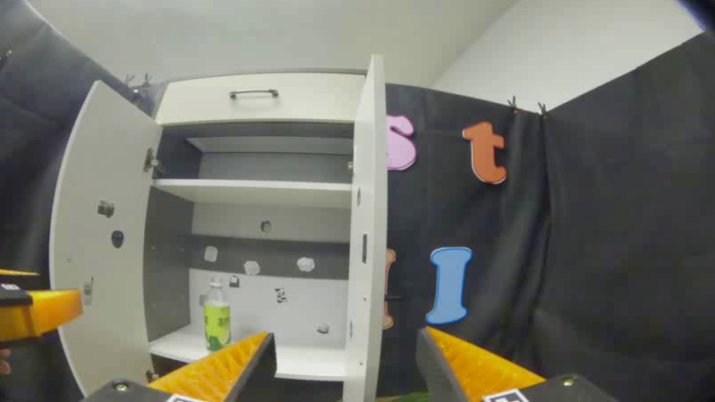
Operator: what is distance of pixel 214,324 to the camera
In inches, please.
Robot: The range from the camera to pixel 214,324 is 22.8 inches.
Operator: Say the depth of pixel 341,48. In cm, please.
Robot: The depth of pixel 341,48 is 214.3 centimetres.
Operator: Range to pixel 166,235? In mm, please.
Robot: Relative to the camera, pixel 166,235 sits at a depth of 636 millimetres.
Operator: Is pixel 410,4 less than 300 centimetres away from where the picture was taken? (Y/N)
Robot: Y
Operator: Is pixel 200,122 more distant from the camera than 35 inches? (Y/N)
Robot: N
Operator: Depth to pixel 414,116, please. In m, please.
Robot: Pixel 414,116 is at a depth of 1.047 metres.
